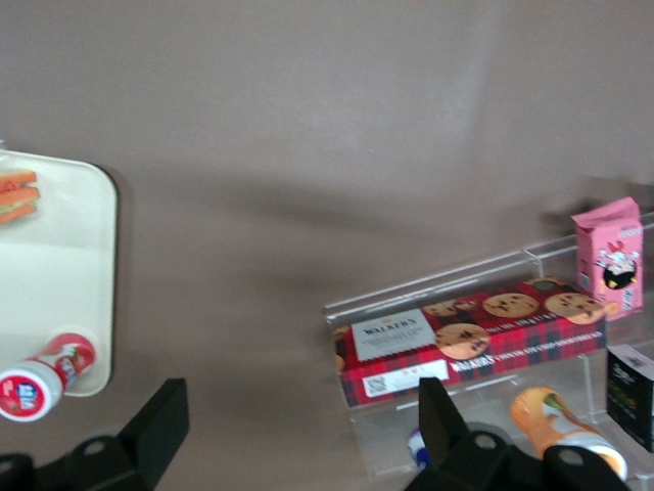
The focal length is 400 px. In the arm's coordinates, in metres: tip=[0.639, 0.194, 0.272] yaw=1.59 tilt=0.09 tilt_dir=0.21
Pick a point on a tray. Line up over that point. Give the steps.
Tray: at (52, 266)
Going straight down, the gripper lands at: (318, 239)
Error right in the image ≈ -0.288 m
Error up in the image ≈ -0.020 m
Image right, in the arm's axes = (cos(yaw), sin(yaw)) = (cos(1.59), sin(1.59)) = (-0.019, 1.000)
Image up, in the arm's axes = (-sin(yaw), cos(yaw)) = (-1.000, -0.019)
Move = error right × image right + error up × image up = -0.288 × (-0.019, 1.000) + (-0.020) × (-1.000, -0.019) = (0.025, -0.288) m
Target = tip + move = (0.639, 0.194) + (0.025, -0.288) = (0.664, -0.094) m
Length of the move = √(0.025² + (-0.288)²) = 0.289 m
Lined up already (within 0.02 m)? 0.289 ≥ 0.02, so no
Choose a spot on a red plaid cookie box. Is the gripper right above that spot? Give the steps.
Red plaid cookie box: at (470, 338)
Going straight down, the gripper lands at: (318, 239)
Error right in the image ≈ 0.132 m
Error up in the image ≈ -0.070 m
Image right, in the arm's axes = (cos(yaw), sin(yaw)) = (cos(1.59), sin(1.59)) = (-0.019, 1.000)
Image up, in the arm's axes = (-sin(yaw), cos(yaw)) = (-1.000, -0.019)
Move = error right × image right + error up × image up = 0.132 × (-0.019, 1.000) + (-0.070) × (-1.000, -0.019) = (0.067, 0.133) m
Target = tip + move = (0.639, 0.194) + (0.067, 0.133) = (0.706, 0.327) m
Length of the move = √(0.067² + 0.133²) = 0.149 m
Lined up (within 0.02 m)? 0.149 ≥ 0.02, so no
